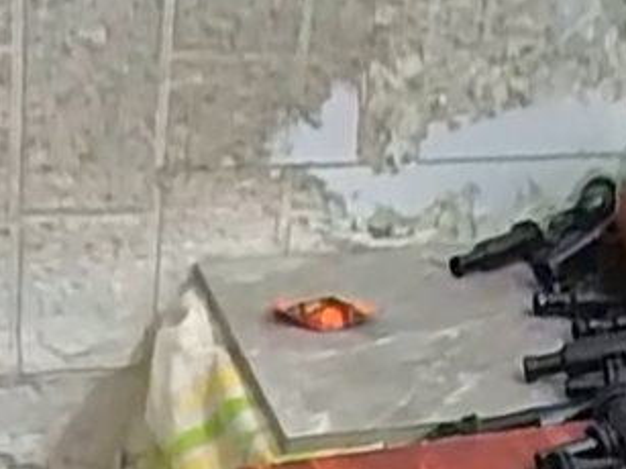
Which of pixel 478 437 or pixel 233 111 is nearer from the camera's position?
pixel 478 437

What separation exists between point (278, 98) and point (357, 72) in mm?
49

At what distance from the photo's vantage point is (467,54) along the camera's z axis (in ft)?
2.437

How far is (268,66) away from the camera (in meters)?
0.717

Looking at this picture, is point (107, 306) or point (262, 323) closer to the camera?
point (262, 323)

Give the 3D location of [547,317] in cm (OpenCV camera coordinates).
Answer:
(13.6, 4.8, 71.0)

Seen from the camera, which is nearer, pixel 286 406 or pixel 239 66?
pixel 286 406

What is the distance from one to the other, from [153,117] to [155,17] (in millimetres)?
57

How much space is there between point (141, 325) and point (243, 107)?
0.502 feet

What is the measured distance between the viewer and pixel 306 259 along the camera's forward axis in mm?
765

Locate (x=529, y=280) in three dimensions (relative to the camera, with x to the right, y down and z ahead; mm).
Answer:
(133, 28, 754)

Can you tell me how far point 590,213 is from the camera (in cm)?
76.2

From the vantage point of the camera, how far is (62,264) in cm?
73.7

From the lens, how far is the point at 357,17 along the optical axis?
70.6 centimetres

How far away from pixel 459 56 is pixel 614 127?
12.7 centimetres

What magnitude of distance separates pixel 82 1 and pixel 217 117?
10.0cm

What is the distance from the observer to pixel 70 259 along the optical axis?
73.8 cm

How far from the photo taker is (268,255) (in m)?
0.764

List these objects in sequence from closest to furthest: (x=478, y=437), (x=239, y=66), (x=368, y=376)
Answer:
1. (x=478, y=437)
2. (x=368, y=376)
3. (x=239, y=66)

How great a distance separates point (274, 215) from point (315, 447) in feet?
0.712

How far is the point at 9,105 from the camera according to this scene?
68.4 centimetres

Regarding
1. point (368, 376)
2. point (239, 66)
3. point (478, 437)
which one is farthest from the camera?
point (239, 66)

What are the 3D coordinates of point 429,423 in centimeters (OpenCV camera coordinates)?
(5.7, 9.2, 59.9)
